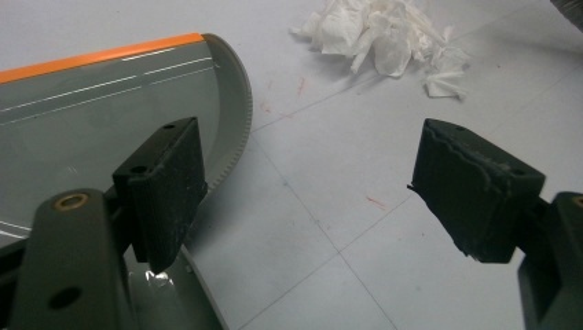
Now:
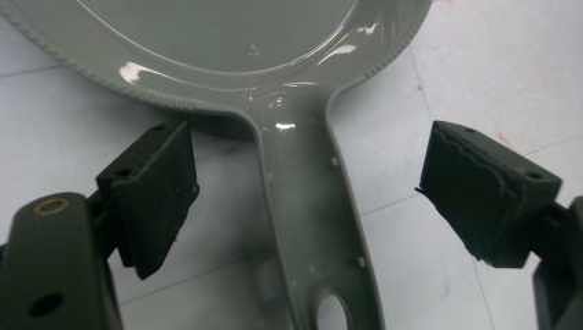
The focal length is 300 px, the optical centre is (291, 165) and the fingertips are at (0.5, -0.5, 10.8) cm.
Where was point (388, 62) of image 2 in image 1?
[230, 169]
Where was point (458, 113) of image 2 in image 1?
[326, 193]
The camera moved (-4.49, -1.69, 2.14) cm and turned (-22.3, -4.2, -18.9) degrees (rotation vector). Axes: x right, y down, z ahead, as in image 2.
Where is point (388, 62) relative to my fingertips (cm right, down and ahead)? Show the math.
Same point in image 1: (230, 169)
Lens distortion: small
Without the rotation = (230, 169) rotated by (22.3, 4.2, 18.9) degrees = (271, 31)
Shift in x = 271 - 388 = -117 px
Pixels from centre = 271 - 291 = -20 px
Depth = (focal length · move right - pixels from centre · move ahead) / shift = (300 · (-4.49) - (-20) · 2.14) / (-117) = (-1347 - (-42.8)) / (-117) = -1304.2 / (-117) = 11.1 cm
Right of the camera = (x - centre x) · depth / focal length = (388 - 291) · 11.1 / 300 = 3.6 cm
Down from the camera = (y - centre y) · depth / focal length = (62 - 165) · 11.1 / 300 = -3.8 cm
From the fingertips = (right, down, depth) - fingertips = (3.6, -3.8, 11.1) - (0.5, -0.5, 10.8) = (3.1, -3.3, 0.3) cm
Is that point where the fingertips would close? no
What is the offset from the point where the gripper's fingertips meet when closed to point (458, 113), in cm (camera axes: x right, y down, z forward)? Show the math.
Same point in image 1: (326, 193)
Lens distortion: small
Without the rotation = (326, 193) rotated by (22.3, 4.2, 18.9) degrees = (358, 90)
Shift in x = 358 - 458 = -100 px
Pixels from centre = 358 - 291 = 67 px
Depth = (focal length · move right - pixels from centre · move ahead) / shift = (300 · (-4.49) - 67 · 2.14) / (-100) = (-1347 - 143.38) / (-100) = -1490.38 / (-100) = 14.9 cm
Right of the camera = (x - centre x) · depth / focal length = (458 - 291) · 14.9 / 300 = 8.3 cm
Down from the camera = (y - centre y) · depth / focal length = (113 - 165) · 14.9 / 300 = -2.6 cm
From the fingertips = (right, down, depth) - fingertips = (8.3, -2.6, 14.9) - (0.5, -0.5, 10.8) = (7.8, -2.1, 4.1) cm
Is that point where the fingertips would close? no
